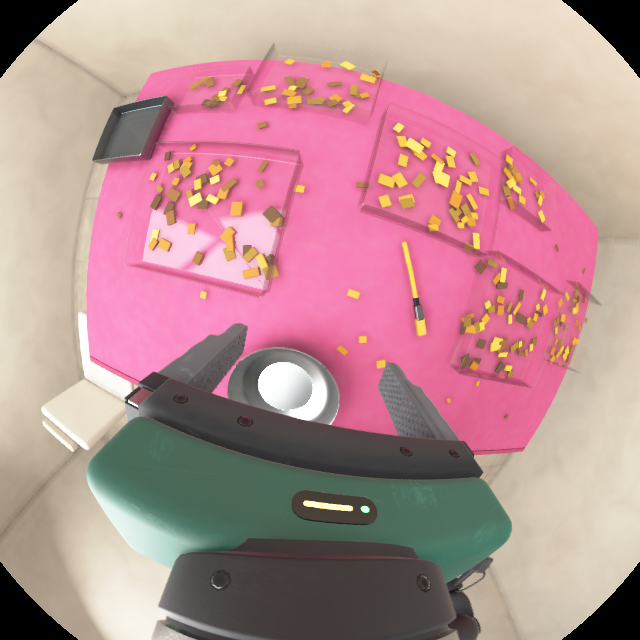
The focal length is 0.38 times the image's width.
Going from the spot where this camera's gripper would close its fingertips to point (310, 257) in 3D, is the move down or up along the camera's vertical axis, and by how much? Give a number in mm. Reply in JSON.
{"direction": "up", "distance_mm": 197}

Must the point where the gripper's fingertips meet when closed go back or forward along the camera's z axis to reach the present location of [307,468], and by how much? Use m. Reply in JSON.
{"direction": "back", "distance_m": 0.130}

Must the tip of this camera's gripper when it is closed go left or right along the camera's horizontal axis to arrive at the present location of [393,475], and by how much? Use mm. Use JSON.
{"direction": "right", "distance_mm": 24}

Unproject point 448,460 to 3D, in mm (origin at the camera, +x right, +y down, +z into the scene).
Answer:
(43, 47, 63)

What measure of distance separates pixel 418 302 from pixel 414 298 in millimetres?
17

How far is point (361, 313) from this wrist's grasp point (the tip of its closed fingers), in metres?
0.50

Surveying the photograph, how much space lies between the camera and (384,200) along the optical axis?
58.1 cm

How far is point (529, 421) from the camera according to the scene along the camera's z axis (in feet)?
2.62

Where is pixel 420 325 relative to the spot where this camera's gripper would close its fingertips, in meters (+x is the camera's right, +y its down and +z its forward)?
(0.294, -0.014, 0.473)

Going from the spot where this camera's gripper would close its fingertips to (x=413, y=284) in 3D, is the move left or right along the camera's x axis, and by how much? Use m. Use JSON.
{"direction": "right", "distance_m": 0.265}

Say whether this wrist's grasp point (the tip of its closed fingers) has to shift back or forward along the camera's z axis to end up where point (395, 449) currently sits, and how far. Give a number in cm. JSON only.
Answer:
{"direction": "back", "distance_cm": 11.7}

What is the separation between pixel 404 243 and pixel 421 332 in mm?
259

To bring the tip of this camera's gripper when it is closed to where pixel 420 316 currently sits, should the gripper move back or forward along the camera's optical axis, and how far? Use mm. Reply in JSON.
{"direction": "forward", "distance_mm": 465}

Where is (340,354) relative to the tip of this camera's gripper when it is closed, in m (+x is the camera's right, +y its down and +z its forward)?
(0.063, 0.071, 0.513)

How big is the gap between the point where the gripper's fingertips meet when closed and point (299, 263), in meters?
0.49

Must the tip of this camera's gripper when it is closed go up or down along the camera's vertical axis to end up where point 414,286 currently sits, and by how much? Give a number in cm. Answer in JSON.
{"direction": "up", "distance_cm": 12.3}

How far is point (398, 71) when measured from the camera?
777 mm

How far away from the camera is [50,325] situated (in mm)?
1126

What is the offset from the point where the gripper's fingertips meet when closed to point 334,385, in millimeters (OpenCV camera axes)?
(43, 147, 453)
